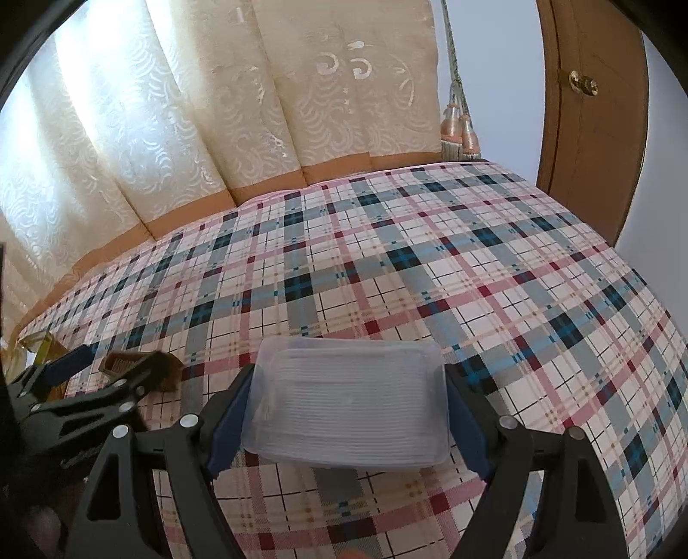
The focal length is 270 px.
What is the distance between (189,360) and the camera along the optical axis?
160 mm

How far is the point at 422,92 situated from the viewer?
0.257 m

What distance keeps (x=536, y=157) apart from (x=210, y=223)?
65.0 centimetres

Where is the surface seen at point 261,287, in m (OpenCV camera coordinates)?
(-0.068, -0.007, 0.202)

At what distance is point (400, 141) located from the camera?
0.310 m

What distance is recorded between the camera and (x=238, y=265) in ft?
0.745

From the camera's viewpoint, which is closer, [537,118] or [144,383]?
[144,383]

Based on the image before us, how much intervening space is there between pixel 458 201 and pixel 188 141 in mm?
321

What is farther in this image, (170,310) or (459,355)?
(170,310)

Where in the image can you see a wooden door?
[589,95]

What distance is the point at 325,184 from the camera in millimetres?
315

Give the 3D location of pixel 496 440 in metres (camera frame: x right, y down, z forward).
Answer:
(0.045, 0.043, 0.061)

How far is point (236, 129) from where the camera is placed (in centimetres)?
25.0

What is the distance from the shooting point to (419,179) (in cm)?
29.4

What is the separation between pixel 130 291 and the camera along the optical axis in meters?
0.238

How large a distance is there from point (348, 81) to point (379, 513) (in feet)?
1.228

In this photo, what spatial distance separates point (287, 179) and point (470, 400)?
1.064 feet

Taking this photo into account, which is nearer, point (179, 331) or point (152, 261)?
point (179, 331)
